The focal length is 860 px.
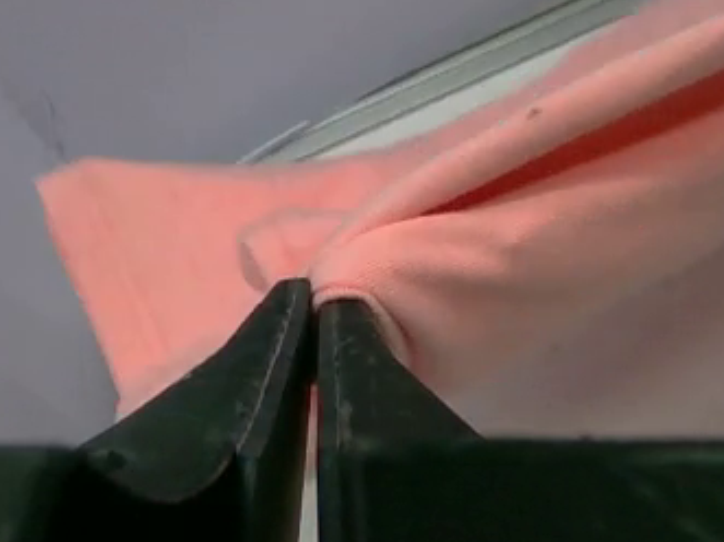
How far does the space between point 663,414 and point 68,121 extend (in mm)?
542

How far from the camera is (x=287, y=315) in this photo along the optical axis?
0.125 m

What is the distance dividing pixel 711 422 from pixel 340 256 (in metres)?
0.463

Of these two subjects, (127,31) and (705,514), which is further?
(127,31)

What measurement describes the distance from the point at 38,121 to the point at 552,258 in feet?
2.166

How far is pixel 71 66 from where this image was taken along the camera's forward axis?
2.318 ft

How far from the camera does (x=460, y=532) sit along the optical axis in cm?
3.3

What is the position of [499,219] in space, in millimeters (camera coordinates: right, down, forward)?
(27, -10, 170)

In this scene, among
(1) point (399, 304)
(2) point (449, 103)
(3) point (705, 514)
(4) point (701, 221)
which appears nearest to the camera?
(3) point (705, 514)

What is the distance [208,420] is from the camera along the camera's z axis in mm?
87

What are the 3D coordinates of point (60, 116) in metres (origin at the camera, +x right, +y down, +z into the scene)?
(-0.267, -0.136, 0.743)

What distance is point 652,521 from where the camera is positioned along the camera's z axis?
0.033m

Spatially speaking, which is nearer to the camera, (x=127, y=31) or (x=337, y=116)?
(x=127, y=31)

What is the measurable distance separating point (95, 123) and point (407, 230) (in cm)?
66.1

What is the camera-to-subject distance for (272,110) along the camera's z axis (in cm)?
80.8

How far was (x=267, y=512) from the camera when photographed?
91 millimetres

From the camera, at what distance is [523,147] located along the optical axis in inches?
6.70

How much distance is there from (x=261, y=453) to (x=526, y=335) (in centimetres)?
11.8

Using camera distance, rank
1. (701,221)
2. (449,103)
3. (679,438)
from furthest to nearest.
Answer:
(449,103) → (679,438) → (701,221)

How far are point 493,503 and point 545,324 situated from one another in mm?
162

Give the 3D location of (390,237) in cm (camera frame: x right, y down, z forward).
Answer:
(0.5, -0.6, 15.8)

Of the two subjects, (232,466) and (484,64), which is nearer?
(232,466)

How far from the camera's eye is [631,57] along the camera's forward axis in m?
0.173
